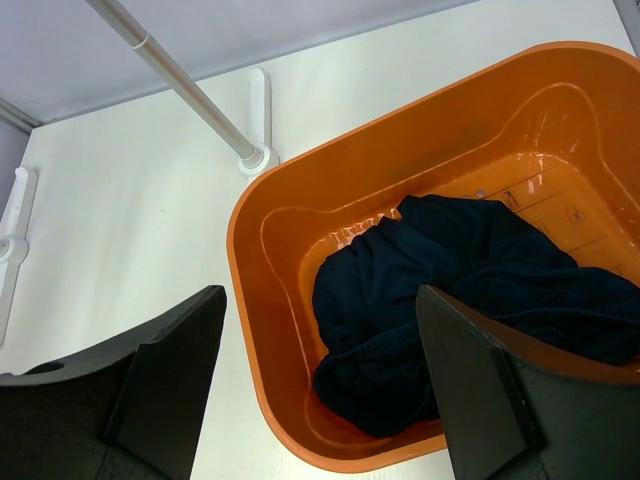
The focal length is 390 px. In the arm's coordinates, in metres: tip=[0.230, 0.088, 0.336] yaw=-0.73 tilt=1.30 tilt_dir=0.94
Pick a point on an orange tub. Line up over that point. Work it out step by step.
Orange tub: pixel (534, 134)
Spot straight below the gripper: (410, 365)
Error right in the picture ≈ 0.157 m
Error up in the picture ≈ 0.240 m
Picture right, in the arm's axes = (cos(yaw), sin(yaw)) = (cos(-0.73), sin(-0.73)) = (0.745, -0.667)
Picture up, in the arm's axes = (-sin(yaw), cos(yaw)) = (0.667, 0.745)
Move = error right × picture right + error up × picture up = 0.157 × (0.745, -0.667) + 0.240 × (0.667, 0.745) = (0.277, 0.074) m
New position = tip + move = (0.230, 0.088) + (0.277, 0.074) = (0.507, 0.162) m
Length of the move = √(0.277² + 0.074²) = 0.287 m
Lined up to begin with (within 0.02 m)? 0.287 ≥ 0.02, so no
